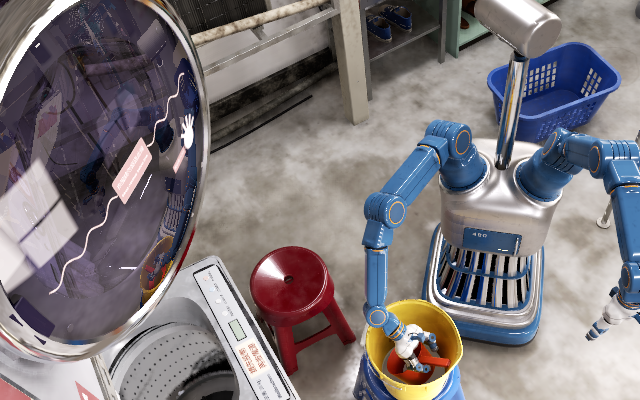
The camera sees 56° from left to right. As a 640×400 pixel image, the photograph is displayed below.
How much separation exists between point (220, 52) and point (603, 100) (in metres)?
1.953

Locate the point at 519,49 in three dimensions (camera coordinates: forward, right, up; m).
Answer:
(1.461, 0.486, 0.366)

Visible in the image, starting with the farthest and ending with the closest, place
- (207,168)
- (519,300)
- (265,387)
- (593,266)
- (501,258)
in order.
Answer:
(593,266)
(519,300)
(501,258)
(265,387)
(207,168)

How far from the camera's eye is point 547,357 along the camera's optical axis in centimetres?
239.5

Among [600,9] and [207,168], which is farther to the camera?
[600,9]

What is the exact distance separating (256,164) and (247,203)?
25.9 cm

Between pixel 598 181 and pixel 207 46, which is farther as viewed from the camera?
pixel 207 46

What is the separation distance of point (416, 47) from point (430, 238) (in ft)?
4.482

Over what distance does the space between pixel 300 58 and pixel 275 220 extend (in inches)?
42.17

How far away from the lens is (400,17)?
10.638ft

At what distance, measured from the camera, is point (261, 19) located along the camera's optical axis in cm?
255.3

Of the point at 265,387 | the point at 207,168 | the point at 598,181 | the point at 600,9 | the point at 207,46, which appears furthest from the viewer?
the point at 600,9

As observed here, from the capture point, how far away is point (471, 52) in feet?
11.546

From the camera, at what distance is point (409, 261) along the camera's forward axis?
273.9 centimetres

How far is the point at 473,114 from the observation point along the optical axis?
10.582 feet

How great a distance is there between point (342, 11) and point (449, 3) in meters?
0.870

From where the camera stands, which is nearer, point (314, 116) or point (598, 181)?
point (598, 181)

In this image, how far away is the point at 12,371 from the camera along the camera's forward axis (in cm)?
70.7

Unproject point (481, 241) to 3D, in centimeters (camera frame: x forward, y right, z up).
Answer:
(201.8, 54.3, -14.0)

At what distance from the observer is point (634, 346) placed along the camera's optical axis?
2.376 m

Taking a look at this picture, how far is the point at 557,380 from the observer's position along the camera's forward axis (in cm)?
233.6

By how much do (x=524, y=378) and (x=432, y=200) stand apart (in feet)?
3.068

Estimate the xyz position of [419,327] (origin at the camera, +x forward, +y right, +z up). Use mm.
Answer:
(1818, 301, -386)
